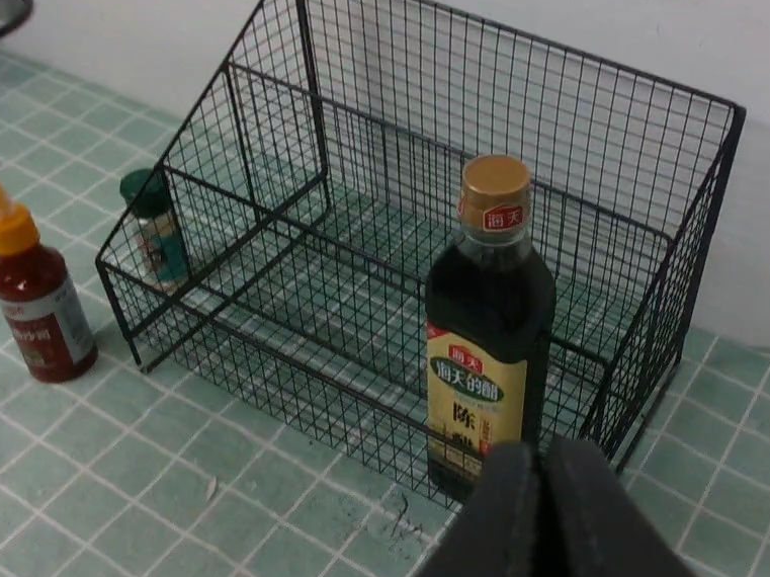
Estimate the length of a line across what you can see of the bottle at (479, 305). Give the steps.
True size ≈ 7.2 cm
Edges: (425, 305), (554, 305)
Size in pixels = 554 − 425 = 129 px
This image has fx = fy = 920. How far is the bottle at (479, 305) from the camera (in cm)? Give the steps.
Depth = focal length × true size / size in pixels = 920 × 7.2 / 129 = 51.3 cm
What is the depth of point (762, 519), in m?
0.634
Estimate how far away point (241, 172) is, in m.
0.909
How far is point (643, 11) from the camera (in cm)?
61.6
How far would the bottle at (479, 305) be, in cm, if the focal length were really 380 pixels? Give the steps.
Depth = focal length × true size / size in pixels = 380 × 7.2 / 129 = 21.2 cm
